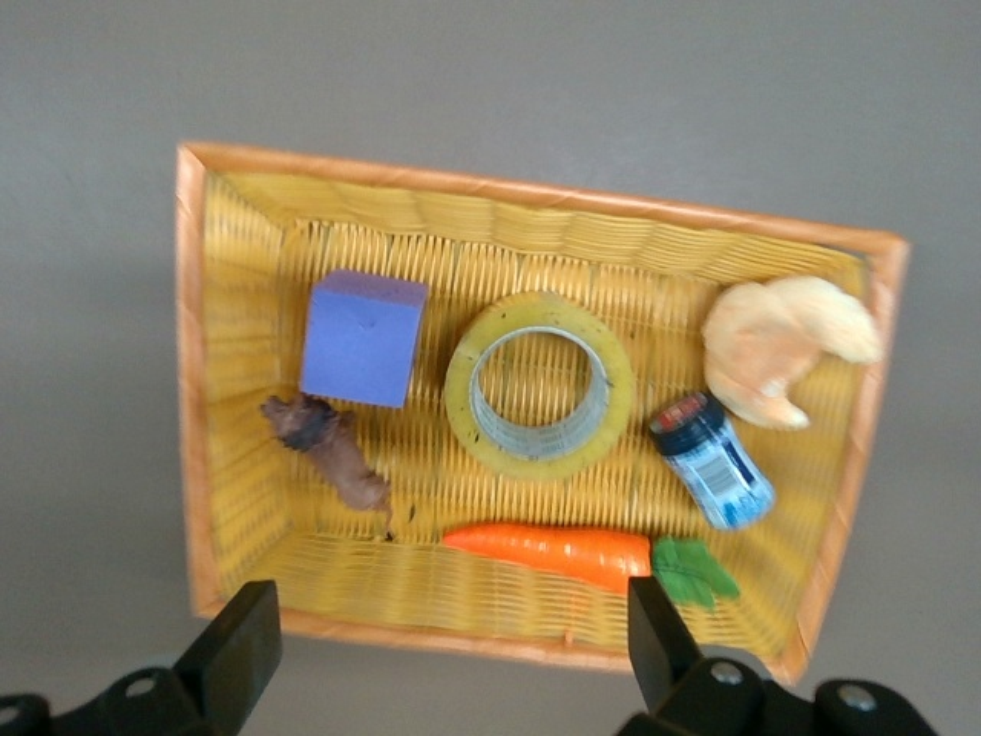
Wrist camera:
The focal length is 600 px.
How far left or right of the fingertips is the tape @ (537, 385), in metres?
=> right 0.042 meters
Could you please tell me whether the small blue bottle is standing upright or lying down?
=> The small blue bottle is lying on its side.
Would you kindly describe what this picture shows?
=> A yellow woven basket on a grey surface holds a blue-purple block, a roll of tape, a brown animal figurine, a carrot, a small blue container and a pale bread-like item, with black gripper fingers at the bottom edge.
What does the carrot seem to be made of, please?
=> The carrot looks like shiny plastic, though its leaves may be a different material.
